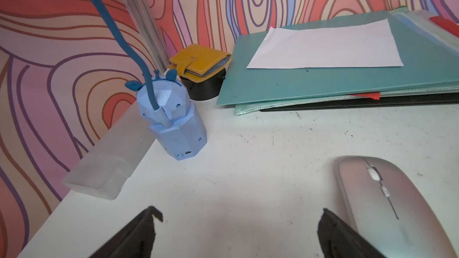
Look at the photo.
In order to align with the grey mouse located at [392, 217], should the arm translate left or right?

Right.

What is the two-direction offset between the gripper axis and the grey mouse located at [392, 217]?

Shift 0.119 m to the right and 0.031 m down.

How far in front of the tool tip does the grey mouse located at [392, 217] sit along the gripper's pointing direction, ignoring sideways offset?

1 inch.

